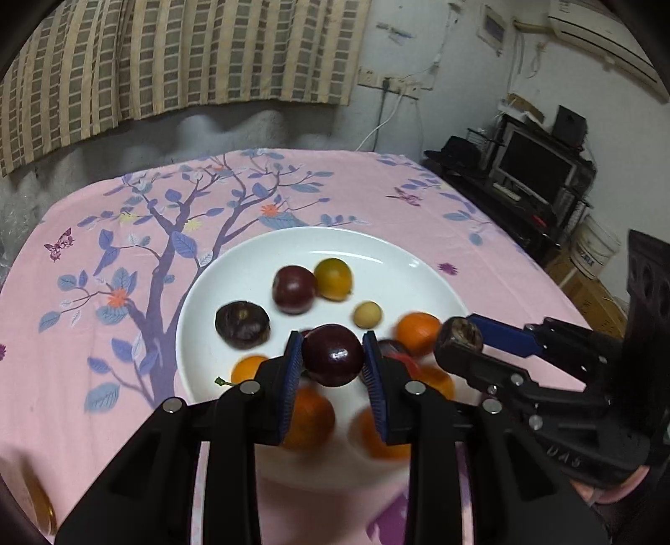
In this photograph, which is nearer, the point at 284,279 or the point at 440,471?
the point at 440,471

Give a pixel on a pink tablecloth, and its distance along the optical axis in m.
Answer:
(125, 293), 0.209 m

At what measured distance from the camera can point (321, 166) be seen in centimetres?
49.7

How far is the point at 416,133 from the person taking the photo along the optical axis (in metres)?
1.08

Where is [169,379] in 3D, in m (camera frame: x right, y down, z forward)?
(-0.128, 0.082, 0.163)

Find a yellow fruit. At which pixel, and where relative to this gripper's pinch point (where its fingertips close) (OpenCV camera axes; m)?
(332, 278), offset (0.001, -0.032, 0.104)

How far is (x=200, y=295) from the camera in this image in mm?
199

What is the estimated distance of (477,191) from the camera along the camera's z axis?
3.175ft

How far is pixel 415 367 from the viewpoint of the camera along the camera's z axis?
16.2 centimetres

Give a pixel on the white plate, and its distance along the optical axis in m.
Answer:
[401,260], 0.282 m

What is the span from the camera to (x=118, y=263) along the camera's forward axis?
0.23 m

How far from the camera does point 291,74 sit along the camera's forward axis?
59.9 centimetres

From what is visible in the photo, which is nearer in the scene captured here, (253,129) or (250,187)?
(250,187)

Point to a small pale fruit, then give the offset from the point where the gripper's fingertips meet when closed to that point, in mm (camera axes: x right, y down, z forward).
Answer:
(367, 315), offset (32, -1, 91)

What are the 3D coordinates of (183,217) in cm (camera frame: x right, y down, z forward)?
(-20.3, -8.0, 30.5)

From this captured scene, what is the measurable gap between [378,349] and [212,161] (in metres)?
0.49

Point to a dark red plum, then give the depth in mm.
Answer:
(332, 354), 108 mm

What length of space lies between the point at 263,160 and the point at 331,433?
464 millimetres

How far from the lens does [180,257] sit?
0.847 ft

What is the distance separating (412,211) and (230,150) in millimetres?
750

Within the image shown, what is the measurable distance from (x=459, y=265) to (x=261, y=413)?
33.4 cm

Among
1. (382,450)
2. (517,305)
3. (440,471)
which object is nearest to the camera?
(440,471)
